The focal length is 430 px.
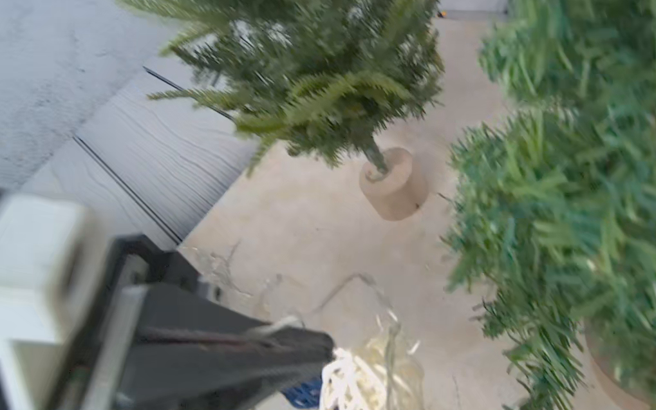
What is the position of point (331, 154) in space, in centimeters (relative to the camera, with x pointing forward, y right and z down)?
(38.4, 0.6, -4.1)

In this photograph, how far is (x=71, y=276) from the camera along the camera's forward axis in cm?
14.3

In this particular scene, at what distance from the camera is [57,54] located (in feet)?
2.003

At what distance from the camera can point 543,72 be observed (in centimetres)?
14.0

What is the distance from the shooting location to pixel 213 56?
39.0 cm

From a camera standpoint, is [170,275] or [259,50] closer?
[170,275]

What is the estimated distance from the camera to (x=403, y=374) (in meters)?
0.110

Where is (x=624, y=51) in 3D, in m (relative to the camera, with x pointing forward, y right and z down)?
(0.123, 0.095, -0.046)

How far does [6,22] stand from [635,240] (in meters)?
0.687

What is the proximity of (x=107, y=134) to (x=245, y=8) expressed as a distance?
407 millimetres

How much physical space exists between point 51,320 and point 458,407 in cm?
34.7

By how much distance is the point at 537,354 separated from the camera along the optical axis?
227 millimetres

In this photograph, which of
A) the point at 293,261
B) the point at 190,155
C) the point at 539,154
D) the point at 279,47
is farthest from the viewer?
the point at 190,155

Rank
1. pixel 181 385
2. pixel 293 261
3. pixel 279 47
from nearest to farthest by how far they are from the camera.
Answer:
1. pixel 181 385
2. pixel 279 47
3. pixel 293 261

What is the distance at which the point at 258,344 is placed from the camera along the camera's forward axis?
0.186 metres

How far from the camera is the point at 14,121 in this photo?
1.997 ft

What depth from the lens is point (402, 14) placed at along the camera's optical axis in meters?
0.363

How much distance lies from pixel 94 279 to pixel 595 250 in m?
0.159

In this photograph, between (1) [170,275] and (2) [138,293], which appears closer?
(2) [138,293]

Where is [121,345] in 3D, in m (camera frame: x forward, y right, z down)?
(0.180, -0.075, 0.049)

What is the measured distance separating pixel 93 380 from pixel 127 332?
1.8 cm

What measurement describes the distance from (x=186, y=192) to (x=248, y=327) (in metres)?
0.610
